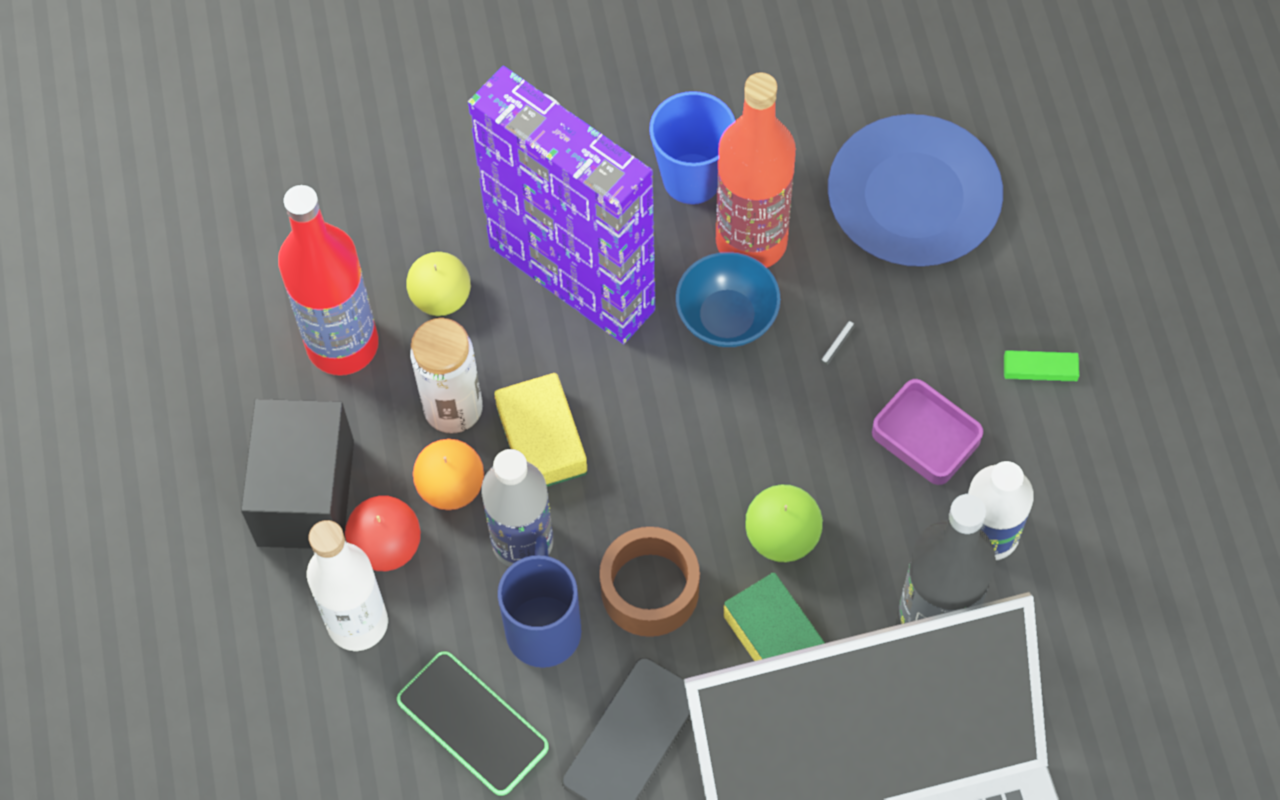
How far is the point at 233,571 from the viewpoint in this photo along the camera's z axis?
236.2 centimetres

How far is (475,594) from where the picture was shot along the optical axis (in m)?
2.348

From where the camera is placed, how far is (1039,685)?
2.204 meters

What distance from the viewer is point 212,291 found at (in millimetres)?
2496

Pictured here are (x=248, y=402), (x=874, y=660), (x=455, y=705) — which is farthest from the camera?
(x=248, y=402)

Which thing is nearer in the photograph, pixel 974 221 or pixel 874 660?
pixel 874 660

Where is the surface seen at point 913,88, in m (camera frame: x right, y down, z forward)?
(0.301, -0.343, 2.590)

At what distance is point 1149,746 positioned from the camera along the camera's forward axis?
2273mm

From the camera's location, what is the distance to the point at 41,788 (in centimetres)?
227.1

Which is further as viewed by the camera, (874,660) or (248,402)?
(248,402)

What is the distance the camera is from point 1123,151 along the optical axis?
2.552 meters

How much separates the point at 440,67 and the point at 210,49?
259 millimetres

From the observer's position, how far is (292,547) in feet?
7.773

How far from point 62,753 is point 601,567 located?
0.554m

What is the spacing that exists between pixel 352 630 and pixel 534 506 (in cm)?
21.8

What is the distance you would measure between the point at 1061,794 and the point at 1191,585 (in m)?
0.257

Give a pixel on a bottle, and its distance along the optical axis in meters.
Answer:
[1003, 504], 2.253 meters

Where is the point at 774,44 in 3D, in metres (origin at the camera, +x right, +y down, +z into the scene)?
(0.150, -0.396, 2.616)
